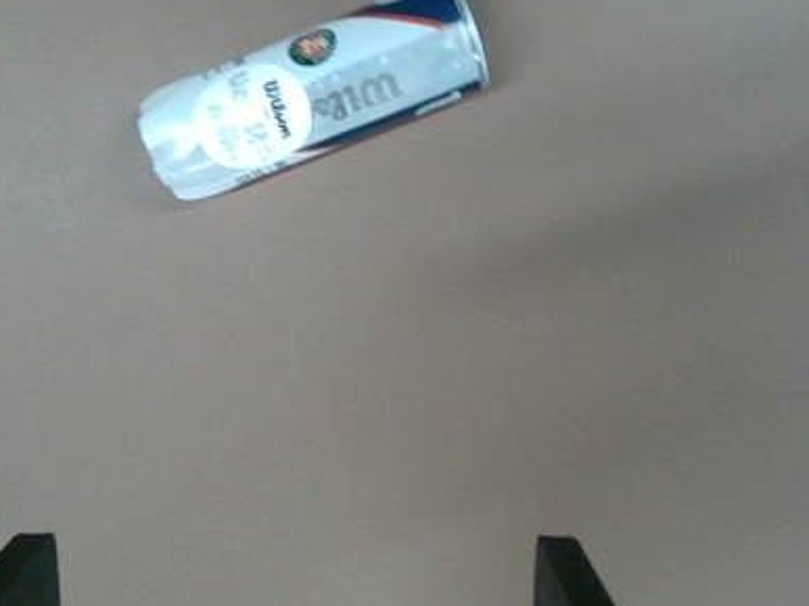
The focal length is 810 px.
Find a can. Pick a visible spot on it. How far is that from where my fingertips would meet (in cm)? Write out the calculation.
Where the fingertips would meet: pixel (296, 580), depth ≈ 16.4 cm
Can: pixel (366, 72), depth ≈ 47.6 cm
Ahead = object depth − fingertip depth = 47.6 − 16.4 = 31.2 cm
Right of the fingertips ≈ 2.2 cm
Down from the fingertips ≈ -18.1 cm
Straight-line distance = √(ahead² + right² + down²) = √(31.2² + 2.2² + (-18.1)²) = 36.1 cm
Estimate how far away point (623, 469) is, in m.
0.593
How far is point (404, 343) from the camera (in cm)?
58.0
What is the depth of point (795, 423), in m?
0.584
